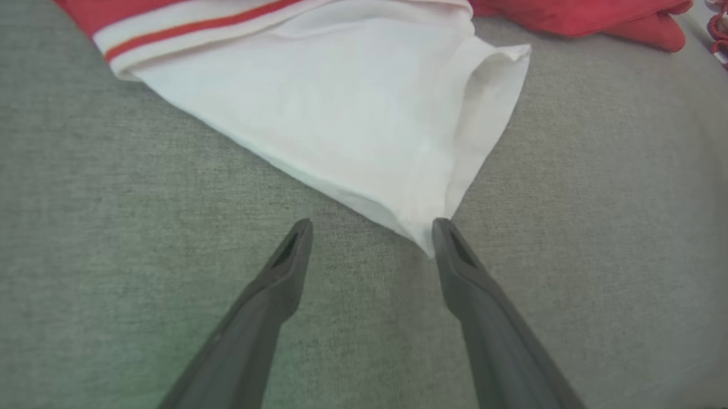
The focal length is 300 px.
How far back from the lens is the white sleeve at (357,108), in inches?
4.9 in
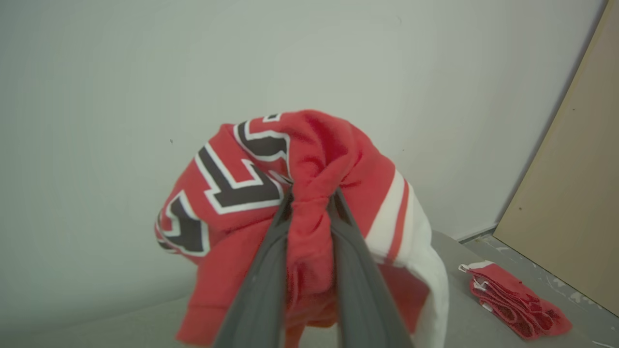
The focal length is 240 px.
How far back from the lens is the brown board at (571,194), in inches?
38.3 in
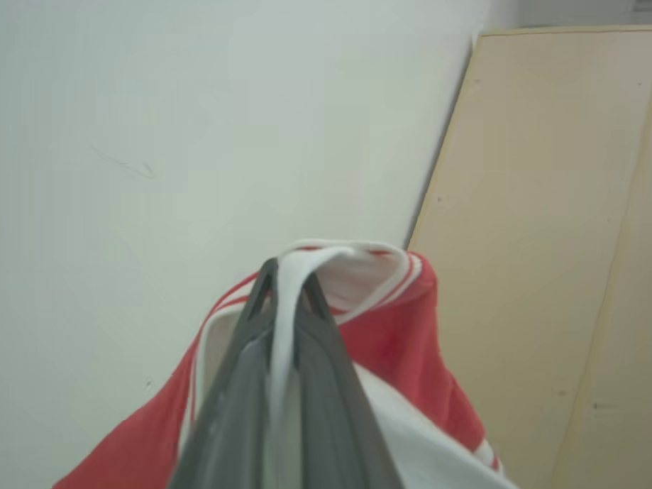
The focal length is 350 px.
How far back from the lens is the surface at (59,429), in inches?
16.1 in
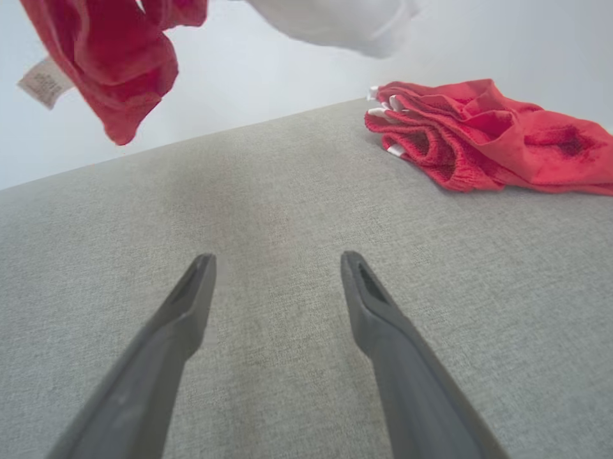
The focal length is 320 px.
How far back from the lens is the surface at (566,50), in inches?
26.6 in
